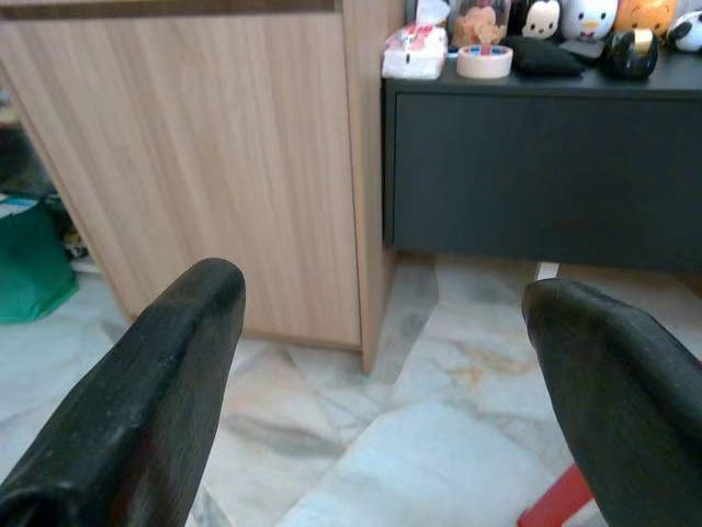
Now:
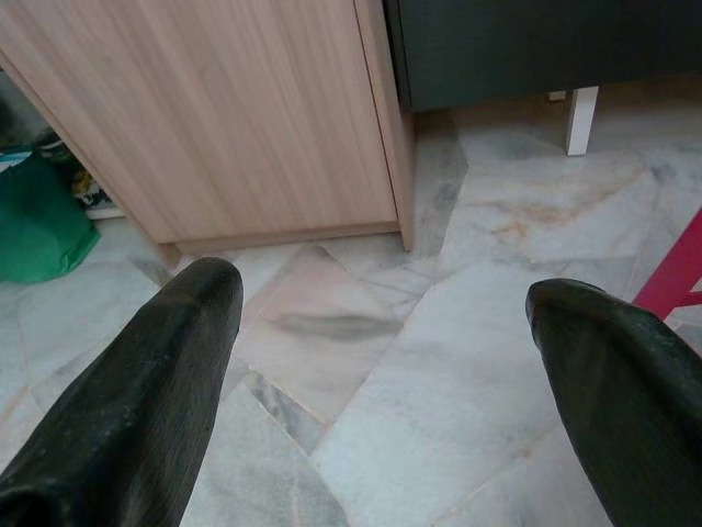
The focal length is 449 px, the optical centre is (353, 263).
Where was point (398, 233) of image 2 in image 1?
[360, 355]
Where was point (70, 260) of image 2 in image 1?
[41, 309]
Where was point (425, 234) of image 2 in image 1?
[385, 359]
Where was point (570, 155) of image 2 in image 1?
hidden
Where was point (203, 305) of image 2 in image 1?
on the gripper
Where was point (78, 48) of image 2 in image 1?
[106, 147]
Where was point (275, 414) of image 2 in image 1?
[200, 522]
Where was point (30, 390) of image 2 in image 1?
out of view
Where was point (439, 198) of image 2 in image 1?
[406, 325]
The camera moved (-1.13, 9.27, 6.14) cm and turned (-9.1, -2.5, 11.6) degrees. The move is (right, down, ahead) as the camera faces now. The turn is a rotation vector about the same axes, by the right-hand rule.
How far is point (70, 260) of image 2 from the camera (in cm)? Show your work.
Match in image 1: (41, 309)
Lens distortion: small
Corrected for the turn = (41, 309) rotated by (9.1, 2.5, -11.6) degrees = (81, 295)
Parallax in y = 295 - 260 = 35 px
Pixels from centre = 295 - 263 = 32 px
Depth = (focal length · move down - pixels from centre · move ahead) / parallax = (449 · 9.27 - 32 · 6.14) / 35 = (4162.23 - 196.48) / 35 = 3965.75 / 35 = 113.3 cm
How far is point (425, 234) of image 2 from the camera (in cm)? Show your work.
Match in image 1: (385, 359)
Lens distortion: small
Corrected for the turn = (385, 359) rotated by (9.1, 2.5, -11.6) degrees = (415, 277)
Parallax in y = 277 - 234 = 43 px
Pixels from centre = 277 - 263 = 14 px
Depth = (focal length · move down - pixels from centre · move ahead) / parallax = (449 · 9.27 - 14 · 6.14) / 43 = (4162.23 - 85.96) / 43 = 4076.27 / 43 = 94.8 cm
